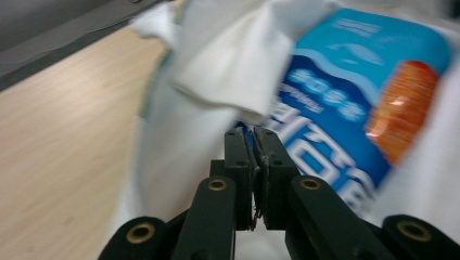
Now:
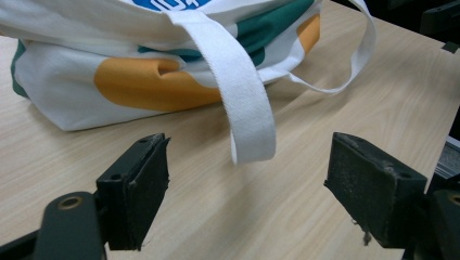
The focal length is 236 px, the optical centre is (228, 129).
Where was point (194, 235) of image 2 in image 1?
out of view
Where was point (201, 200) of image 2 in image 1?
out of view
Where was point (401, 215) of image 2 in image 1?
on the gripper
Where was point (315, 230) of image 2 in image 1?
out of view
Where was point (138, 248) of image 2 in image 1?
on the gripper
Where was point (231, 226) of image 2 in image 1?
out of view
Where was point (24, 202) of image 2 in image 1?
out of view
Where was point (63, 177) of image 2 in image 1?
out of view
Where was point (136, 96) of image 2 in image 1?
out of view
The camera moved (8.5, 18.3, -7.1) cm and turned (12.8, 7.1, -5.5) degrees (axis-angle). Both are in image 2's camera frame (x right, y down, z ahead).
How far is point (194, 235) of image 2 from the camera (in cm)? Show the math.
In image 1: out of view, so can't triangulate
Depth ≈ 14.9 cm
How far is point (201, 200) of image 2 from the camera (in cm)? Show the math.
In image 1: out of view, so can't triangulate
Depth ≈ 16.6 cm
